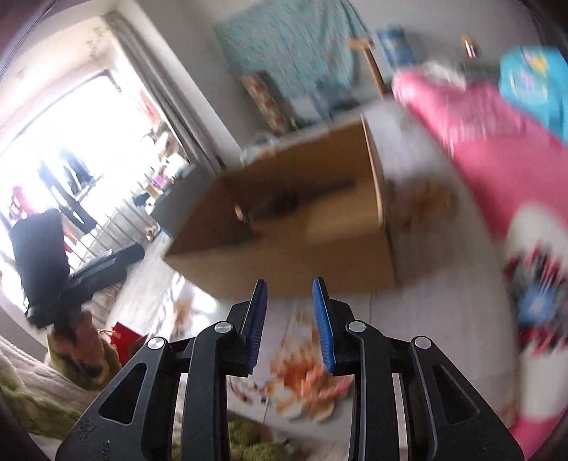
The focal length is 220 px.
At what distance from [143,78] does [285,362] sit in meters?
2.118

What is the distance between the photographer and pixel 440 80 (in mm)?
403

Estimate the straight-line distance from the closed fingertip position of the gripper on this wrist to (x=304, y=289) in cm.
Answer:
10.9

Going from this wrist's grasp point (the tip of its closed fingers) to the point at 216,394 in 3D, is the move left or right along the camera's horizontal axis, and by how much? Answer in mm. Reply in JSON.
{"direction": "left", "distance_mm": 23}

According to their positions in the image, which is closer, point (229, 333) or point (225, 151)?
point (229, 333)

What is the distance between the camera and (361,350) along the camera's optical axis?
0.213ft

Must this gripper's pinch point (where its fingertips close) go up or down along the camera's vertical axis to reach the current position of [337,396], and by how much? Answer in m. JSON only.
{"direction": "down", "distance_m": 0.113}

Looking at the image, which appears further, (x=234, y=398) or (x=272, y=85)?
(x=272, y=85)

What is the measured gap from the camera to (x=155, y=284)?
4.726 ft

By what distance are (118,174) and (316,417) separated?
109.01 inches

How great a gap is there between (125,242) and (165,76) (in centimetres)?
179.9

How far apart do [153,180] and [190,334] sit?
1775 mm

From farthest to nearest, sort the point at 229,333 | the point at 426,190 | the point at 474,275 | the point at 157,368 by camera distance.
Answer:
the point at 426,190 > the point at 474,275 > the point at 229,333 > the point at 157,368

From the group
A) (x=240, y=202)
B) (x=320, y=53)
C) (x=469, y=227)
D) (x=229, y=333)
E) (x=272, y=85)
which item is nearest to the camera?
(x=229, y=333)

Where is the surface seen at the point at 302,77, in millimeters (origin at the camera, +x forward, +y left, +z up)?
(1624, -112, 1432)

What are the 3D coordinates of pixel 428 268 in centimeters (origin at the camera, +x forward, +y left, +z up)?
(18.5, -13.8, -3.5)

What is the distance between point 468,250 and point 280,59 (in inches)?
83.42

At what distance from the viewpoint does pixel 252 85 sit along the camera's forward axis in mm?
1625

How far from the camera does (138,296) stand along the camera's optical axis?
58.14 inches

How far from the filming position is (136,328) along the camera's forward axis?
1196 millimetres

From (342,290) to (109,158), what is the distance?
9.072 feet

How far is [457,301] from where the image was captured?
14.3 cm

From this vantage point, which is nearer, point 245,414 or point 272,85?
point 245,414

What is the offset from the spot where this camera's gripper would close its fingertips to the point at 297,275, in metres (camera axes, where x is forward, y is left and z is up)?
(0.084, -0.006, -0.005)

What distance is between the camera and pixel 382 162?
34.5 cm

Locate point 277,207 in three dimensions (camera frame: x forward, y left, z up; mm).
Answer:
(389, 23, 47)

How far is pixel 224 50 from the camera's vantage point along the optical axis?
149.8 cm
